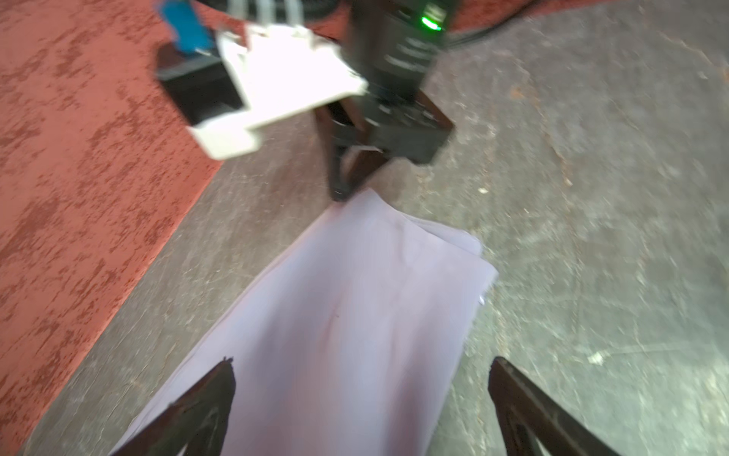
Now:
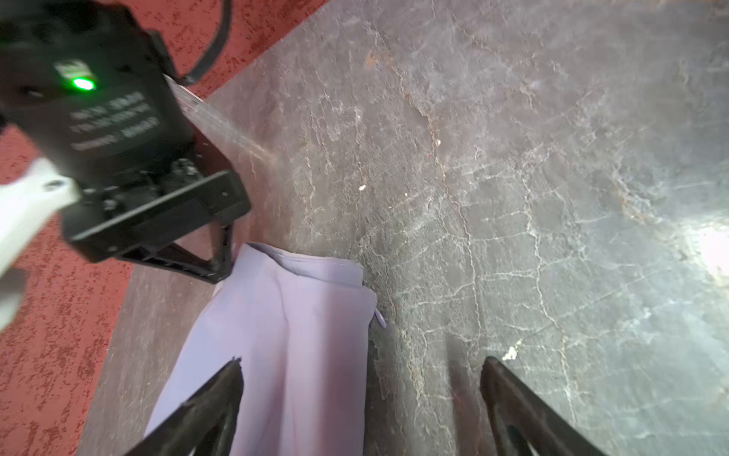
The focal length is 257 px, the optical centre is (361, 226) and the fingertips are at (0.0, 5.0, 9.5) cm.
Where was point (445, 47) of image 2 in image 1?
[594, 111]
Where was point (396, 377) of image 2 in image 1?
[484, 343]
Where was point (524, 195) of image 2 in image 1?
[640, 250]
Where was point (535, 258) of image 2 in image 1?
[638, 298]
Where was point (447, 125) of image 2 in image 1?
[580, 172]
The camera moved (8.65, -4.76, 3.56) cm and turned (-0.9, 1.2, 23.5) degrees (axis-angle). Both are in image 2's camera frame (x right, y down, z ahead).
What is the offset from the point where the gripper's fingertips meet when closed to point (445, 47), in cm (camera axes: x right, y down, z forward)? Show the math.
Same point in image 1: (594, 111)
Lens distortion: small
Without the rotation = (594, 111) rotated by (0.9, -1.2, -23.5) degrees = (522, 26)
Shift in x = 522 - 445 = 77 px
Pixels from centre = 522 - 361 = 161 px
Depth = (focal length * move right - pixels from centre * move ahead) / shift = (257 * 8.65 - 161 * 3.56) / 77 = (2223.05 - 573.16) / 77 = 1649.89 / 77 = 21.4 cm
Right of the camera: about 7.0 cm
Down from the camera: about -14.0 cm
From the fingertips = (right, down, depth) - fingertips = (7.0, -14.0, 21.4) - (0.0, 5.0, 9.5) = (7.0, -19.0, 11.9) cm
Between the fingers? no
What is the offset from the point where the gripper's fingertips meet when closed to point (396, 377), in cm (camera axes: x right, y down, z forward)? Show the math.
Same point in image 1: (484, 343)
Lens distortion: small
Without the rotation = (484, 343) rotated by (0.9, -1.2, -23.5) degrees = (512, 280)
Shift in x = 512 - 396 = 116 px
Pixels from centre = 512 - 361 = 151 px
Depth = (focal length * move right - pixels from centre * move ahead) / shift = (257 * 8.65 - 151 * 3.56) / 116 = (2223.05 - 537.56) / 116 = 1685.49 / 116 = 14.5 cm
Right of the camera: about 2.0 cm
Down from the camera: about 8.0 cm
From the fingertips = (right, down, depth) - fingertips = (2.0, 8.0, 14.5) - (0.0, 5.0, 9.5) = (2.0, 3.0, 5.0) cm
Between the fingers? no
